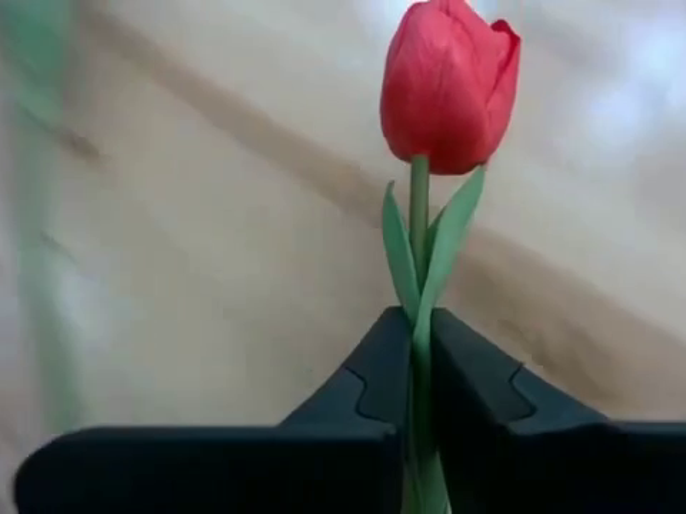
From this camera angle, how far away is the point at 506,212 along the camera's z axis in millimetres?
152

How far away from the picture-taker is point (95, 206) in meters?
0.165

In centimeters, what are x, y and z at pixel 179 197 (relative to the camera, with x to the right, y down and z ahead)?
(-5.6, -2.0, 16.4)

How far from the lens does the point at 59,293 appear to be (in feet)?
0.500

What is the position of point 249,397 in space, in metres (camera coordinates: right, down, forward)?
(-0.026, 0.040, 0.135)

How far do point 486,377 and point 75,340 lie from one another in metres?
0.128

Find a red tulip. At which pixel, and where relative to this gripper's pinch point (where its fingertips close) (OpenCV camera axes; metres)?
[448,86], offset (0.005, -0.058, -0.001)

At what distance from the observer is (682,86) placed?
0.168m

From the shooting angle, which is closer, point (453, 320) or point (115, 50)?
point (453, 320)

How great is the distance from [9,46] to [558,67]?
0.223 metres

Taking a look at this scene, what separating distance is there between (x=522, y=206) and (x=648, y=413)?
0.072 meters

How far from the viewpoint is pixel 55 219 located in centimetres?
16.4

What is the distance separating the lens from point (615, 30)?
18.2 centimetres

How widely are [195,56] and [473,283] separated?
14.2cm

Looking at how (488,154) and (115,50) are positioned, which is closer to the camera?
(488,154)

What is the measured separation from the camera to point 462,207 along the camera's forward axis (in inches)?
4.69

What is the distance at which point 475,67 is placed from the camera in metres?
0.110

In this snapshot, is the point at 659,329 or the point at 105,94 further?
the point at 105,94
